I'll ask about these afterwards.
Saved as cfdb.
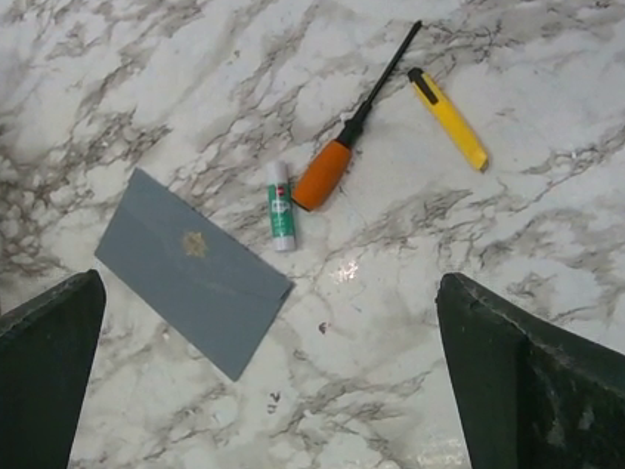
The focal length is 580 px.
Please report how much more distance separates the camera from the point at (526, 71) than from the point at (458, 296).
31.8 centimetres.

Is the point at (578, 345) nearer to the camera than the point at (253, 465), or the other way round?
The point at (578, 345).

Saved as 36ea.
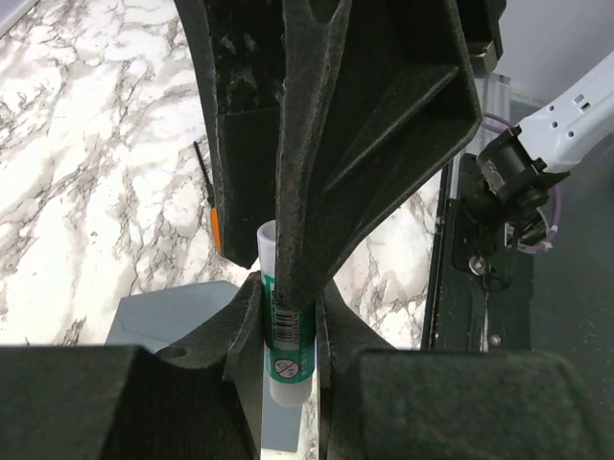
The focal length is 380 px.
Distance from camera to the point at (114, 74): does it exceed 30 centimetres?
Yes.

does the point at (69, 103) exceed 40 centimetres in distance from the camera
Yes.

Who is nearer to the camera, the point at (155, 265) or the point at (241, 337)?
The point at (241, 337).

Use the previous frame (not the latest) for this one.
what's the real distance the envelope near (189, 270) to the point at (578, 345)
50.4 centimetres.

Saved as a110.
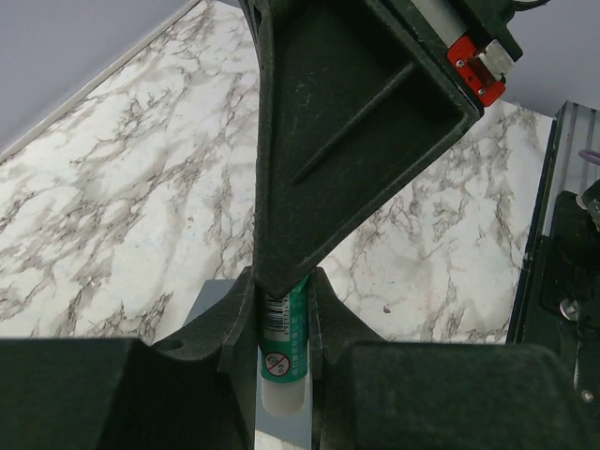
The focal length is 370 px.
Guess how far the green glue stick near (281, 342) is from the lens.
12.6 centimetres.

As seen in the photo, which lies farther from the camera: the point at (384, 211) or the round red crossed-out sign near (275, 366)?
The point at (384, 211).

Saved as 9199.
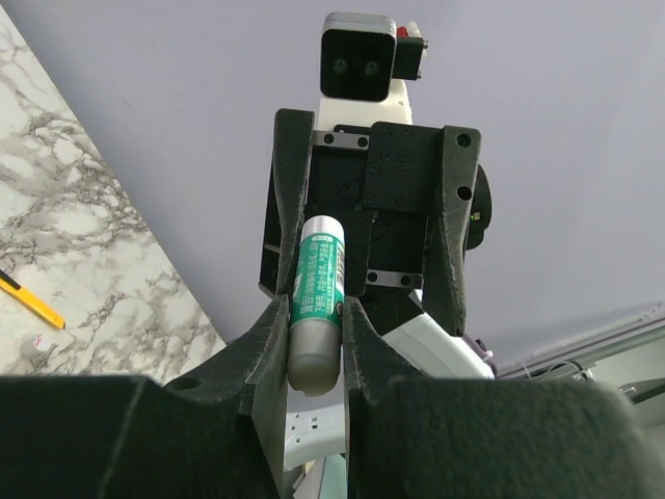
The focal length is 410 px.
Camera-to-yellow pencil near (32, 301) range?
47.1 centimetres.

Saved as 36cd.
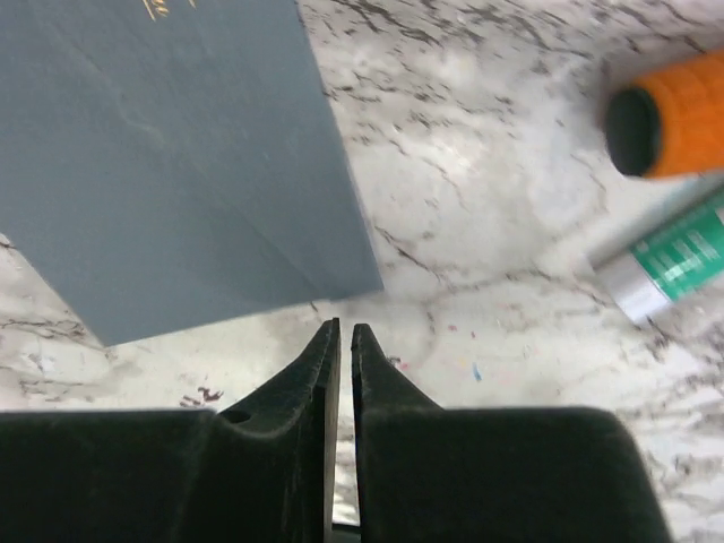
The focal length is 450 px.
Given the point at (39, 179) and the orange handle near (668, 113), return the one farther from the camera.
The point at (39, 179).

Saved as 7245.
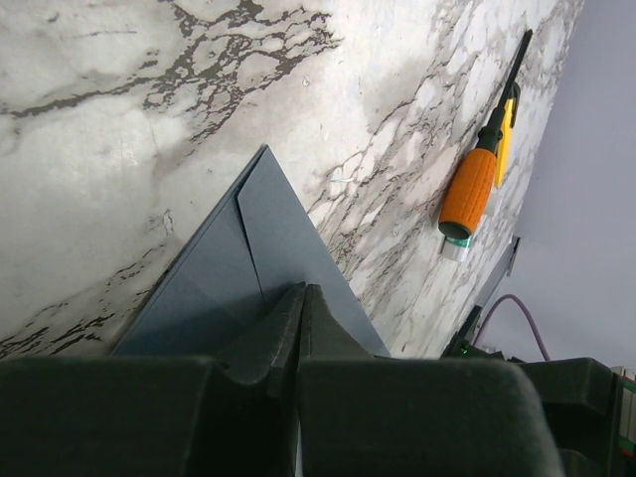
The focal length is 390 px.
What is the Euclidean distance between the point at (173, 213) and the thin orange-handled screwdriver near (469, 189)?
21.5 centimetres.

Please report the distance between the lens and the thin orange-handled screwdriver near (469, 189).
26.0 centimetres.

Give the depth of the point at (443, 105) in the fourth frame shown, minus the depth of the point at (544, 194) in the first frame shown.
22.6 centimetres.

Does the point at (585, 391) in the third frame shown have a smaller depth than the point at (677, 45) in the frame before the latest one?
Yes.

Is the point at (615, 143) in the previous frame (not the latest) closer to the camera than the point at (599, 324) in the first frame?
Yes.

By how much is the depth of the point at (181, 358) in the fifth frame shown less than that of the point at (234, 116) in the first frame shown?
38.7 centimetres.

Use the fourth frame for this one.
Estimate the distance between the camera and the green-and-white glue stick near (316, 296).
14.2 centimetres.

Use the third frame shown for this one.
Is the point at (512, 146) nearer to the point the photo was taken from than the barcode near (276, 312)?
No.

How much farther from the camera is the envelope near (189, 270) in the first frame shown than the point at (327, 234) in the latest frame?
41.4 centimetres.

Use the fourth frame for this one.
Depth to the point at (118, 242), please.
65.6 centimetres.

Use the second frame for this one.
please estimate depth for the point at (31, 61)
56.2 centimetres.

